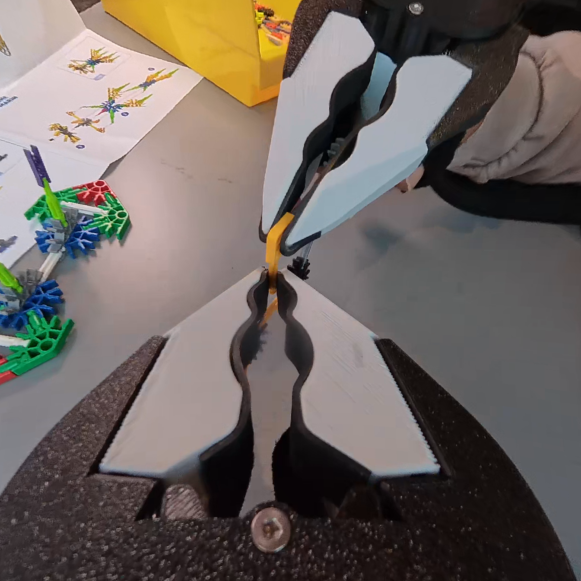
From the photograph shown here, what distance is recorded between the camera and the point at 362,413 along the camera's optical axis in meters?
0.075

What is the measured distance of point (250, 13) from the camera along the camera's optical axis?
293 mm

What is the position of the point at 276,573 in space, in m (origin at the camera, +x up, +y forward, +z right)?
(-0.039, 0.046, -0.002)

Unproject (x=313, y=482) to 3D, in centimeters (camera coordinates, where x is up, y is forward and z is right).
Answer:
(-4.2, 7.3, 0.5)

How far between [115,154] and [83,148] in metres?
0.027

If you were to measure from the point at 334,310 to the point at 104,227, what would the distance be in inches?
7.92

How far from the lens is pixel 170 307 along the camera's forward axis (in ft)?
0.718

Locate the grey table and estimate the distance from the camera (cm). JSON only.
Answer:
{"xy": [446, 320], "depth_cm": 24.5}

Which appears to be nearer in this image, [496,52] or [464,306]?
[496,52]

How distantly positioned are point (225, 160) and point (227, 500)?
263 millimetres

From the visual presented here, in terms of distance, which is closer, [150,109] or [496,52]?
[496,52]

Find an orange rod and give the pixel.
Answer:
[268, 313]

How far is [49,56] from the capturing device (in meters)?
0.361

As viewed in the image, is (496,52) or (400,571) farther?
(496,52)

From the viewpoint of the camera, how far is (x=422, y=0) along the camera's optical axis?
0.497 ft

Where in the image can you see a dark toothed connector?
(301,268)

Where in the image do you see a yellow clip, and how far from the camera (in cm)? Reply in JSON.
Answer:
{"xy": [274, 249], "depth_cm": 13.0}

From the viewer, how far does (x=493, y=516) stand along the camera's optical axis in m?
0.057

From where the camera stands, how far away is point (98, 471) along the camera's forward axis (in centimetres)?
6.1

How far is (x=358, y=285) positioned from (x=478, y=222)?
0.140 metres

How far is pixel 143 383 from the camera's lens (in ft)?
0.261
